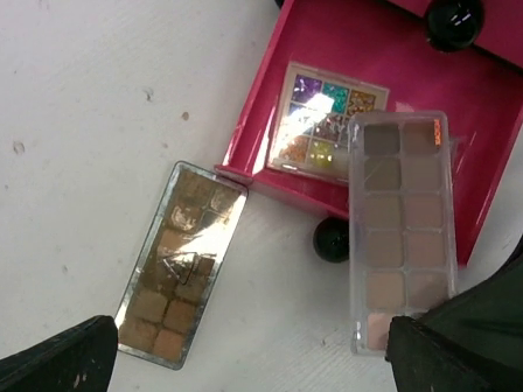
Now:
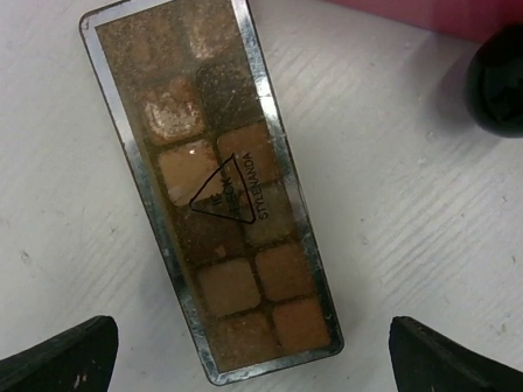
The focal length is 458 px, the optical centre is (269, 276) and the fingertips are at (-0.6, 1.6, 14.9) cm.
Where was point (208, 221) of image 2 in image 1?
[165, 270]
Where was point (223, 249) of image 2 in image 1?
[161, 286]
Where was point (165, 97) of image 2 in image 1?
[187, 210]
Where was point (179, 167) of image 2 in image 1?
[170, 239]
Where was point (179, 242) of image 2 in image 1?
[145, 269]
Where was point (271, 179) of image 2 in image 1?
[204, 273]
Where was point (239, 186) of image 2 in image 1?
[190, 266]
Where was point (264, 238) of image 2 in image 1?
[182, 295]
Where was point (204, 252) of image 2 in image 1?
[152, 281]
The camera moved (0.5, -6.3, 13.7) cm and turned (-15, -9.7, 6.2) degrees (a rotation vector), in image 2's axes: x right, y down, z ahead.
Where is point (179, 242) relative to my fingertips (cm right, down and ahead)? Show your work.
Match in image 1: (145, 269)
Lens distortion: small
With the camera's turn undone = (145, 269) rotated by (15, 9.7, -6.2) degrees = (216, 157)
Disparity in y = 157 - 242 = -85 px
Pixels from centre = 157 - 276 = -119 px
Depth = (focal length * move down - pixels from centre * move ahead) / disparity = (458 * (-6.3) - (-119) * 13.7) / (-85) = (-2885.4 - (-1630.3)) / (-85) = -1255.1 / (-85) = 14.8 cm
Right of the camera = (x - centre x) * depth / focal length = (179 - 269) * 14.8 / 458 = -2.9 cm
Down from the camera = (y - centre y) * depth / focal length = (242 - 276) * 14.8 / 458 = -1.1 cm
From the fingertips = (right, down, depth) - fingertips = (-2.9, -1.1, 14.8) - (-0.6, 1.6, 14.9) = (-2.3, -2.7, -0.1) cm
Between the fingers? no
